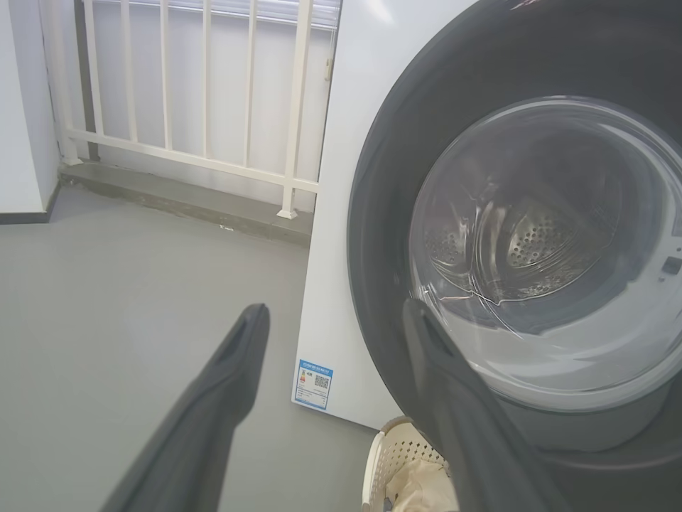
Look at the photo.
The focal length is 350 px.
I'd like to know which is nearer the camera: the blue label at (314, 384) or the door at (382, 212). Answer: The door
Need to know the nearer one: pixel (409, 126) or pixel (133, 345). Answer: Pixel (409, 126)
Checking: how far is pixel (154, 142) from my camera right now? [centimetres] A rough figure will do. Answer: 145 cm
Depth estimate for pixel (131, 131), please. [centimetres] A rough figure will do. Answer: 145 cm
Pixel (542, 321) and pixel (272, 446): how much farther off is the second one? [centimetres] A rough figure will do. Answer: 10 cm
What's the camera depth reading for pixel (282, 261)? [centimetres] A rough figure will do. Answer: 120 cm
